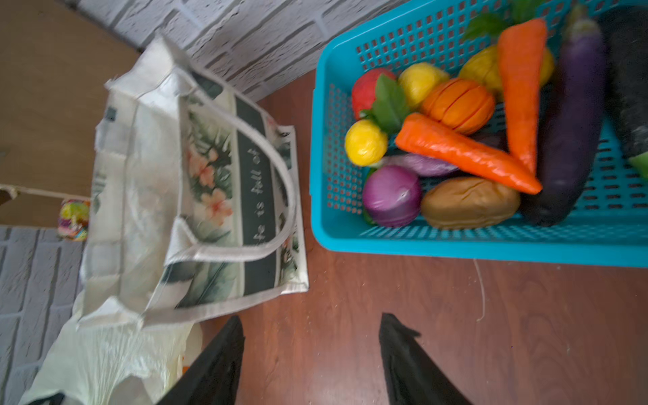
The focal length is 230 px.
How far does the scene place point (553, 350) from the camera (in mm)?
230

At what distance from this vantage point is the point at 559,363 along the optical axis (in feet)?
0.742

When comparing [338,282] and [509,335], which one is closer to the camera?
[509,335]

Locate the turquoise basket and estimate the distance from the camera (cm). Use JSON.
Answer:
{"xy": [456, 249], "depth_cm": 19.7}

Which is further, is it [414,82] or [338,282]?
[338,282]

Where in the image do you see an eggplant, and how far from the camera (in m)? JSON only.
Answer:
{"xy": [568, 140], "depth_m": 0.206}

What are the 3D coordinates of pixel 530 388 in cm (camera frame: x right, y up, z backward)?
(22.5, -18.3, -23.3)

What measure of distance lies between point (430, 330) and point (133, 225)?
0.398m

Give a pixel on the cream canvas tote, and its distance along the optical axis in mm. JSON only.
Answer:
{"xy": [158, 176], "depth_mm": 320}

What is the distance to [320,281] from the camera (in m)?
0.373

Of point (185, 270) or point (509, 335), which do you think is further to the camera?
point (509, 335)

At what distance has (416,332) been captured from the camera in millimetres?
292

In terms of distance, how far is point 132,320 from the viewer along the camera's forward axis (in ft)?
0.816

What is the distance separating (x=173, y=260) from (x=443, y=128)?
290 mm

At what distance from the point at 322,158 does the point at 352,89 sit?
11.3 centimetres

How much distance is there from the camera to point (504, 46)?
223 mm

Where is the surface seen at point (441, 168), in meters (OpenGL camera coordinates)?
(0.158, 0.033, -0.275)

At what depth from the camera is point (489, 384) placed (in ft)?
0.818

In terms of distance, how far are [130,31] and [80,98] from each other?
0.493 ft

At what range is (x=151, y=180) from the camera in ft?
1.036
